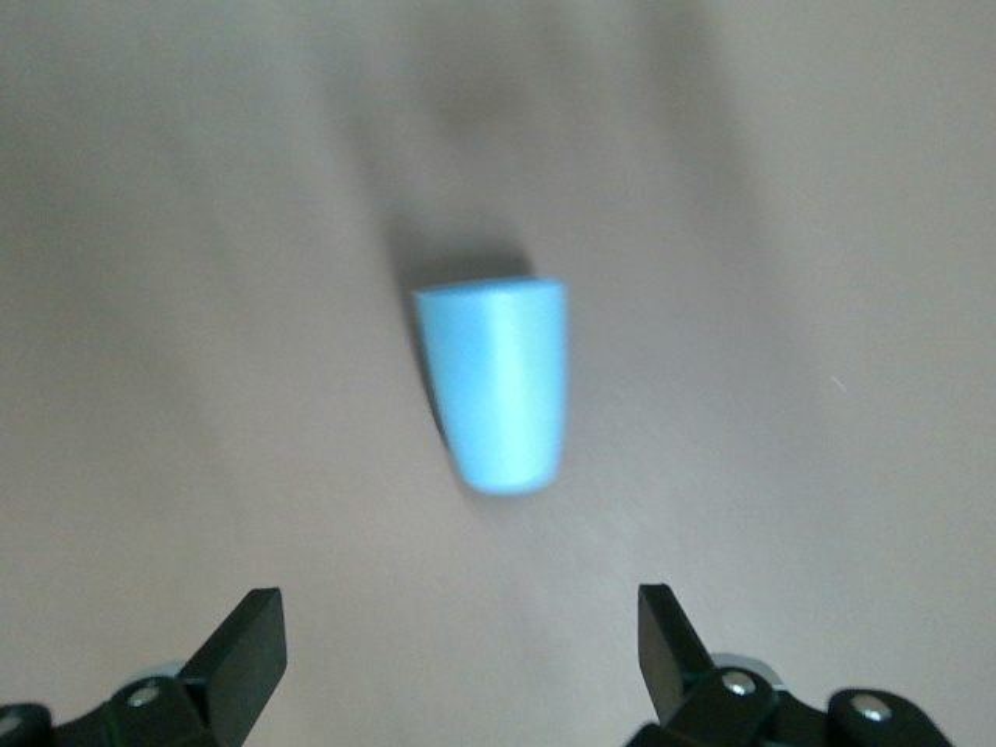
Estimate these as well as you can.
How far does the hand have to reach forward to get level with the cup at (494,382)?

Roughly 14.6cm ahead of the tips.

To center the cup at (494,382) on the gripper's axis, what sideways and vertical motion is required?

You'd move 0.8cm to the right and 4.0cm up.

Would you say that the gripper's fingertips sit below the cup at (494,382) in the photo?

Yes.

